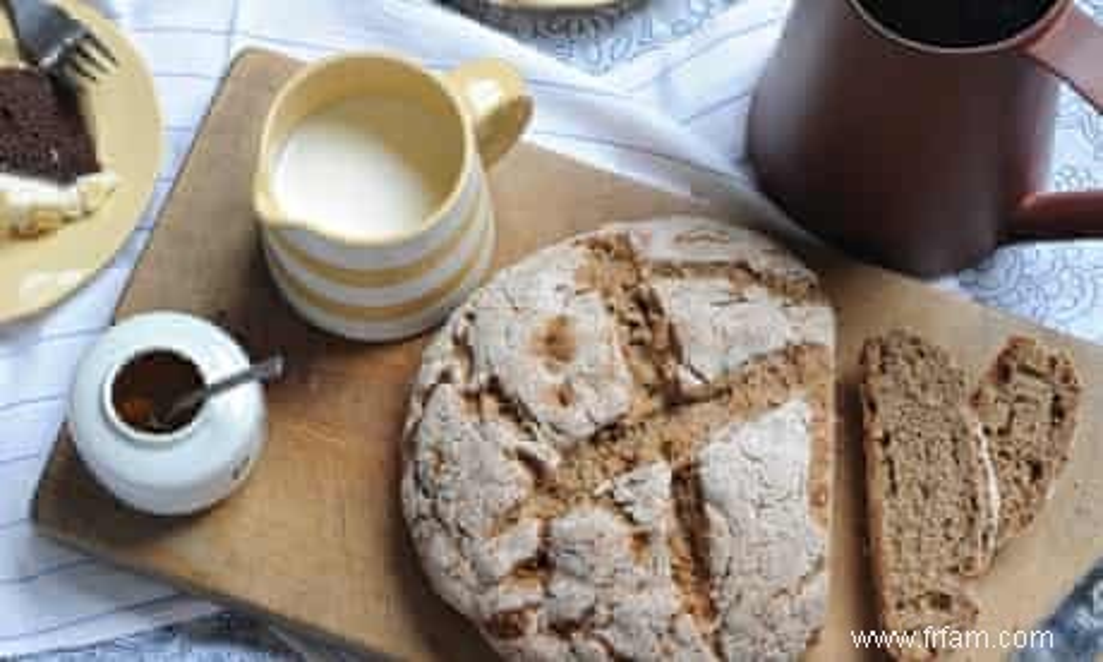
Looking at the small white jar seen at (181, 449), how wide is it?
Best guess: 8.1 centimeters.

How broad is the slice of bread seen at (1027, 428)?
Maybe 4.0 centimeters.

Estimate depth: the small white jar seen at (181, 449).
97.0 centimeters, roughly.

